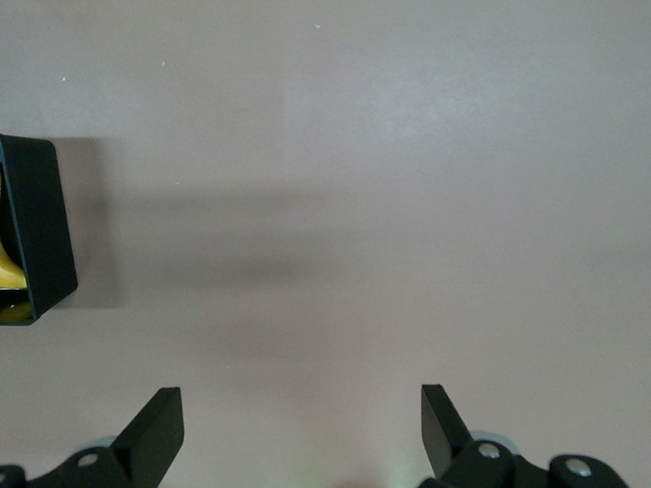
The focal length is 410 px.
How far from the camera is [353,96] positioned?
0.527 m

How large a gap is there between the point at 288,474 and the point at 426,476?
0.757 ft

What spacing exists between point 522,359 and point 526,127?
0.337m

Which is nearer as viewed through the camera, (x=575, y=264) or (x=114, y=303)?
(x=575, y=264)

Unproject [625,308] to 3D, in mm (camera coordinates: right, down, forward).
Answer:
(432, 92, 576)

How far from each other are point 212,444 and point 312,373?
0.218 m

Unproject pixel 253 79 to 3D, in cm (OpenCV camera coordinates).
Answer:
(-9.4, -21.5, 52.9)

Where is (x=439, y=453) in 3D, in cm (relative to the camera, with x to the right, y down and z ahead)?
(3.5, 6.5, 12.5)

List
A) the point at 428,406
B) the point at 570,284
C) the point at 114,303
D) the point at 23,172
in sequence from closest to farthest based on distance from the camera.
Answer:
the point at 428,406 < the point at 23,172 < the point at 570,284 < the point at 114,303

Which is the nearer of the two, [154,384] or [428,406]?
[428,406]

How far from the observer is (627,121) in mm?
516

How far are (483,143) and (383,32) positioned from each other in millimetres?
191

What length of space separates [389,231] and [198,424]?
442mm

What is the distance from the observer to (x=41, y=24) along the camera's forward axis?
52.7 centimetres

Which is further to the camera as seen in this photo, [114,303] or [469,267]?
[114,303]

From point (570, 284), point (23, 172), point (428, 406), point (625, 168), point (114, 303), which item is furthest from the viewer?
point (114, 303)

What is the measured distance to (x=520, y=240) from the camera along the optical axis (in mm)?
561

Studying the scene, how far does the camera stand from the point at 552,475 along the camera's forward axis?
0.095 meters

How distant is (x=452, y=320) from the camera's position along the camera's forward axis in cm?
59.5

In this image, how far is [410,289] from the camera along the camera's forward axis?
0.587 m

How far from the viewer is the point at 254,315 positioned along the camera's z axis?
0.610 m

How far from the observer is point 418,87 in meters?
0.520

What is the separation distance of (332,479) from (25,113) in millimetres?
722
